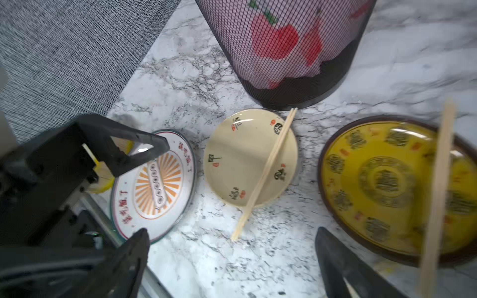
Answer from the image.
From the end effector fingertips to the yellow plate at pixel (241, 143) it is 207 millimeters.
